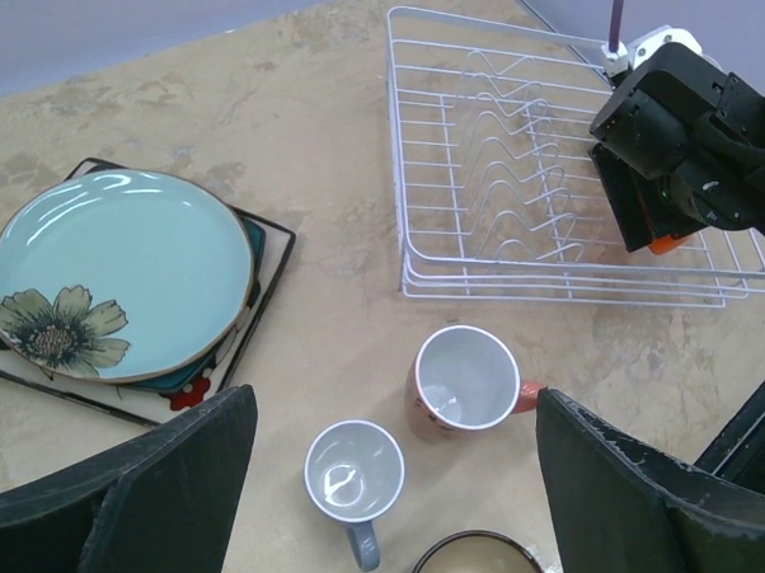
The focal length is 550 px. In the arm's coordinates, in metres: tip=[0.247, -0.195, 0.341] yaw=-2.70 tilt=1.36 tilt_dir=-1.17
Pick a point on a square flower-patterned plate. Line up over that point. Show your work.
Square flower-patterned plate: at (142, 405)
Going straight down, the gripper lands at: (324, 540)
Error right in the image ~ -0.150 m
Error up in the image ~ 0.088 m
Image right, in the arm's axes = (cos(yaw), sin(yaw)) = (cos(-2.70), sin(-2.70)) = (-0.904, -0.427)
Image up, in the arm's axes = (-sin(yaw), cos(yaw)) = (0.427, -0.904)
Move = error right * image right + error up * image up = -0.150 * (-0.904, -0.427) + 0.088 * (0.427, -0.904) = (0.173, -0.016) m
Goal = tip + move = (0.247, -0.195) + (0.173, -0.016) = (0.420, -0.211) m
Length of the move = sqrt(0.173**2 + (-0.016)**2) = 0.174 m
Lined up to begin with (within 0.02 m)? 0.174 >= 0.02, so no
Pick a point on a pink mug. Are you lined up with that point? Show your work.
Pink mug: at (468, 390)
Going straight down, the gripper lands at: (324, 540)
Error right in the image ~ 0.113 m
Error up in the image ~ 0.122 m
Image right, in the arm's axes = (cos(yaw), sin(yaw)) = (cos(-2.70), sin(-2.70)) = (-0.904, -0.427)
Image up, in the arm's axes = (-sin(yaw), cos(yaw)) = (0.427, -0.904)
Move = error right * image right + error up * image up = 0.113 * (-0.904, -0.427) + 0.122 * (0.427, -0.904) = (-0.050, -0.159) m
Goal = tip + move = (0.247, -0.195) + (-0.050, -0.159) = (0.197, -0.354) m
Length of the move = sqrt((-0.050)**2 + (-0.159)**2) = 0.167 m
Lined up (within 0.02 m)? 0.167 >= 0.02, so no
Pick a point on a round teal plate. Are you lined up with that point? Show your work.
Round teal plate: at (120, 278)
Going straight down, the gripper lands at: (324, 540)
Error right in the image ~ -0.189 m
Error up in the image ~ 0.191 m
Image right, in the arm's axes = (cos(yaw), sin(yaw)) = (cos(-2.70), sin(-2.70)) = (-0.904, -0.427)
Image up, in the arm's axes = (-sin(yaw), cos(yaw)) = (0.427, -0.904)
Move = error right * image right + error up * image up = -0.189 * (-0.904, -0.427) + 0.191 * (0.427, -0.904) = (0.252, -0.092) m
Goal = tip + move = (0.247, -0.195) + (0.252, -0.092) = (0.499, -0.287) m
Length of the move = sqrt(0.252**2 + (-0.092)**2) = 0.268 m
Lined up (within 0.02 m)? 0.268 >= 0.02, so no
